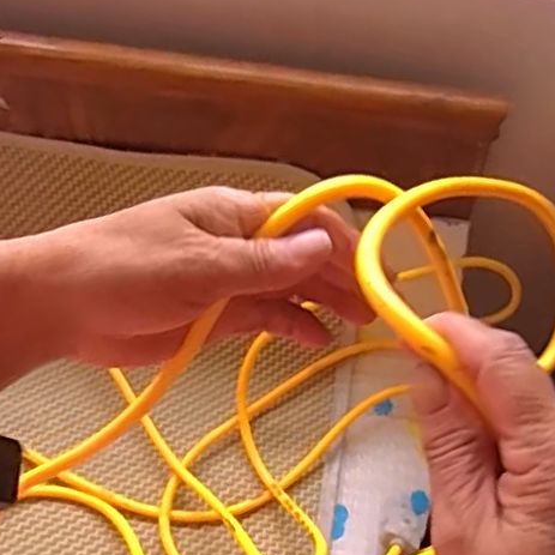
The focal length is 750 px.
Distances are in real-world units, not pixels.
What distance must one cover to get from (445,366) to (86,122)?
468mm

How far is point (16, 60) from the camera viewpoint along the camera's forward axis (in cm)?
59.8

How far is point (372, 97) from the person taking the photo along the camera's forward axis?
1.873 feet

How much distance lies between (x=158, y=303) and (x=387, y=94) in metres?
0.344

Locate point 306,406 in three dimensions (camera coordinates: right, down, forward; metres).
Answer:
(0.026, 0.113, 0.647)

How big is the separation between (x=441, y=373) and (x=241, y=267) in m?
0.089

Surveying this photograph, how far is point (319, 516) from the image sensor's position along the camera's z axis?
57.8 centimetres

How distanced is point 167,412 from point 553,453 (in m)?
0.480

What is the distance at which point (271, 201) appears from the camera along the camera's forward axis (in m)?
0.307

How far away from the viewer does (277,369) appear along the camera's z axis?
65.8 cm

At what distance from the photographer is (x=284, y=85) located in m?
0.575

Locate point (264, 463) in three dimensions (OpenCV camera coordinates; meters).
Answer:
(-0.010, 0.151, 0.604)

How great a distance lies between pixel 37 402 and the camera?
2.130 feet

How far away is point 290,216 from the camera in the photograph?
0.997ft

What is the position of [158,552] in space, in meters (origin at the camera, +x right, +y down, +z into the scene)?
(-0.091, 0.212, 0.576)

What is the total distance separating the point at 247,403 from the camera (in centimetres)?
63.2
